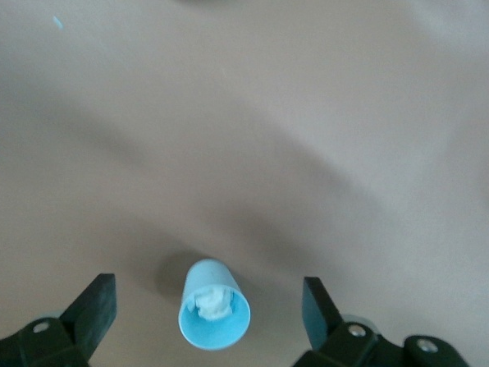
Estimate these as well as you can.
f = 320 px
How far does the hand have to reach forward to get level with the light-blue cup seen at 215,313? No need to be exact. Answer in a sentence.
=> The forward distance from the fingertips along the tool axis to the light-blue cup seen at 215,313 is 7 inches.
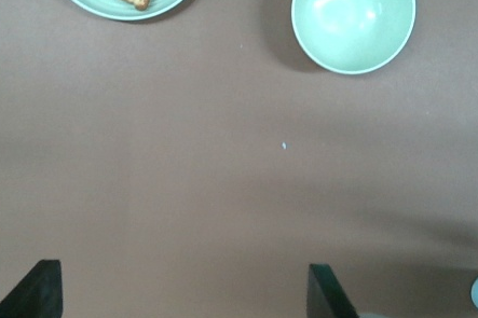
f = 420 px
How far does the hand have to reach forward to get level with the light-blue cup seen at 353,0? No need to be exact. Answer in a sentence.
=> The forward distance from the fingertips along the tool axis to the light-blue cup seen at 353,0 is 13 inches.
